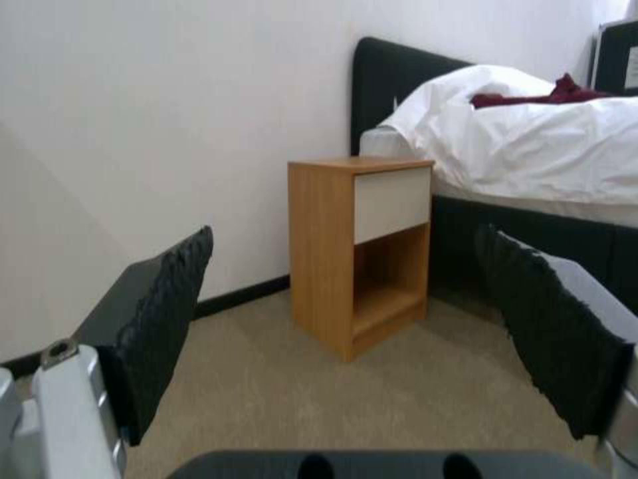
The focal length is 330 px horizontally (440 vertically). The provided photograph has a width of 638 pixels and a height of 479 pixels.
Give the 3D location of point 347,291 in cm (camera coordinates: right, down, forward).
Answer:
(8.3, 11.2, 92.5)

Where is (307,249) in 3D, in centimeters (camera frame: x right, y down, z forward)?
(-3.6, 2.4, 105.0)

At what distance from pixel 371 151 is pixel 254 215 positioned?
0.518 m

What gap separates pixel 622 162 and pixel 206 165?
1176 mm

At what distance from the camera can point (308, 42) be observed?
1.311 meters

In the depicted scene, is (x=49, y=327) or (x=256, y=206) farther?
(x=256, y=206)

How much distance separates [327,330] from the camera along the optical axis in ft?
3.345

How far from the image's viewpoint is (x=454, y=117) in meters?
1.126

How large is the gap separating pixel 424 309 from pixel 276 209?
2.119 feet

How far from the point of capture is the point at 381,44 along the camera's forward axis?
1480mm

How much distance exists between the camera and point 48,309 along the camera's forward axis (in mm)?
910

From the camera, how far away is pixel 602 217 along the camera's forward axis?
0.805 m

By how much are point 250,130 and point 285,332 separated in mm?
572

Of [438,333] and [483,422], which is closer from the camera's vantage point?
[483,422]

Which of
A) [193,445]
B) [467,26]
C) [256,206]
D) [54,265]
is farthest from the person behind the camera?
[467,26]

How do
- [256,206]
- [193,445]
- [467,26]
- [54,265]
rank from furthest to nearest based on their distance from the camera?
1. [467,26]
2. [256,206]
3. [54,265]
4. [193,445]

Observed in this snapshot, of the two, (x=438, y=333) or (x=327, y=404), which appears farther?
(x=438, y=333)

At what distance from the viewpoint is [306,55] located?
131.8 centimetres

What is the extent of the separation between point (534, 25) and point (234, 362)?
2.833m

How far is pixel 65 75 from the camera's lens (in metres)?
0.869

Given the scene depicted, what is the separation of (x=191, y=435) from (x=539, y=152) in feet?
3.460

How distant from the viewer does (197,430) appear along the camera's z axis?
2.427ft

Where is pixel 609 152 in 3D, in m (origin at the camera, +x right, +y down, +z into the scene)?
(0.714, -0.158, 0.793)
